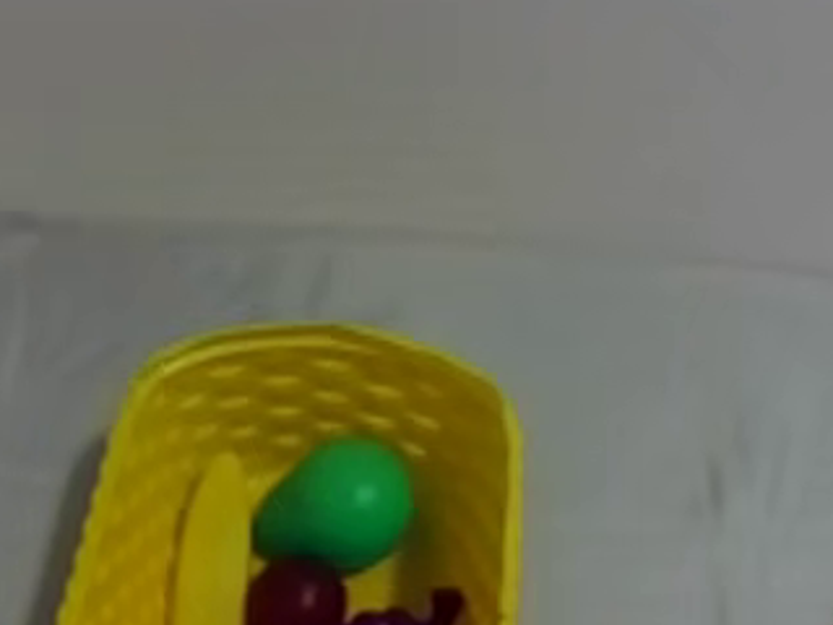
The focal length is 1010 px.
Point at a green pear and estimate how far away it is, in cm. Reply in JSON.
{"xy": [339, 501], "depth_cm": 49.5}
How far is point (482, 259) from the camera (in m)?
0.687
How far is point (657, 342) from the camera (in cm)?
63.4
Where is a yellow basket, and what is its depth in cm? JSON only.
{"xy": [102, 602], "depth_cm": 43.2}
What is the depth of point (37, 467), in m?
0.589
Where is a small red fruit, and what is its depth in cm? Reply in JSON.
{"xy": [295, 602], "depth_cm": 48.3}
